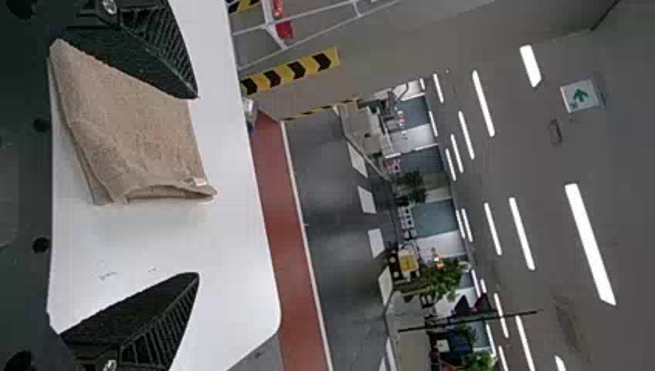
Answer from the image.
Which object, pixel (210, 17) or pixel (420, 50), has more distance to the camera?
pixel (420, 50)
Pixel (113, 138) is how far from the camera (feet)? Leave out the unit.
1.0
Range to pixel (439, 223) (feet)? Leave out the unit.
39.7
How far does pixel (433, 149) lie from the point of view of this shot (feet)? Leave out the unit.
39.1
